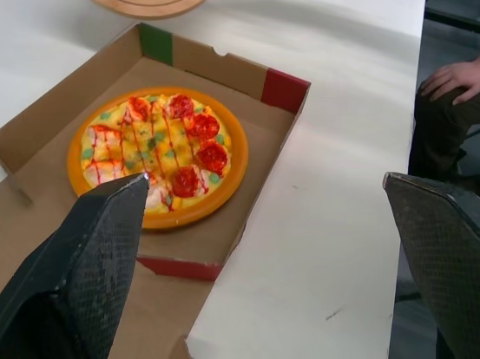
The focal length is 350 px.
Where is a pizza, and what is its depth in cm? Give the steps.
Position in the image: (171, 138)
Opposite edges: (79, 159), (230, 150)
Size in the image = √((230 − 79)² + (159 − 150)²) = 151 px
Actual size ≈ 13.4 cm
Distance from the camera = focal length × actual size ÷ size in the image = 350 × 13.4 ÷ 151 = 31.1 cm
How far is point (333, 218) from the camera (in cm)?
30.7
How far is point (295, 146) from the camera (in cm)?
35.6
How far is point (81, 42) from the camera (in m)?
0.433
